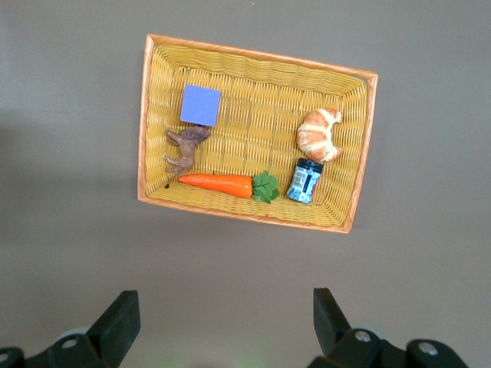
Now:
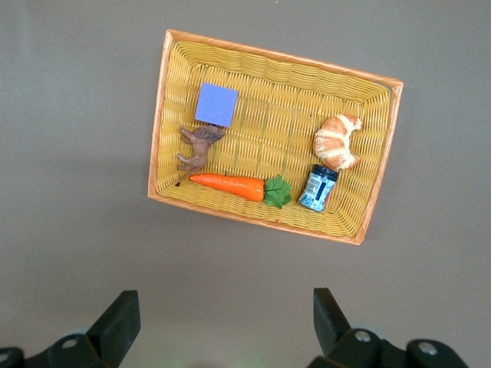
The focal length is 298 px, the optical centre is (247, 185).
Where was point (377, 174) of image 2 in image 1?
[359, 164]
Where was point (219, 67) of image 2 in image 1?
[200, 69]
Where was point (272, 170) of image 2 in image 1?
[259, 167]
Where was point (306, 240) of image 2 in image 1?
[296, 233]
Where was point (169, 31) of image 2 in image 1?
[149, 36]
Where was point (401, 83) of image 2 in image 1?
[376, 75]
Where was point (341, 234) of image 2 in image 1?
[329, 224]
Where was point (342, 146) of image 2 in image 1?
[324, 138]
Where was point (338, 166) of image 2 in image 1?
[322, 158]
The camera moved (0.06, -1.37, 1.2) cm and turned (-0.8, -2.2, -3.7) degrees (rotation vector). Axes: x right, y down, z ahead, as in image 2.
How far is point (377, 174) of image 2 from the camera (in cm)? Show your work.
Same point in image 1: (359, 164)
Lens distortion: small
Corrected for the turn = (359, 164) rotated by (0.8, 2.2, 3.7) degrees = (374, 167)
Shift in y = 167 - 174 = -7 px, too small to triangulate
Estimated depth ~ 50.1 cm
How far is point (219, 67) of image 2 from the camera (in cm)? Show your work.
Same point in image 1: (200, 69)
Lens distortion: small
Corrected for the turn = (200, 69) rotated by (0.8, 2.2, 3.7) degrees = (219, 62)
Shift in y = 62 - 67 = -5 px, too small to triangulate
Estimated depth ~ 52.3 cm
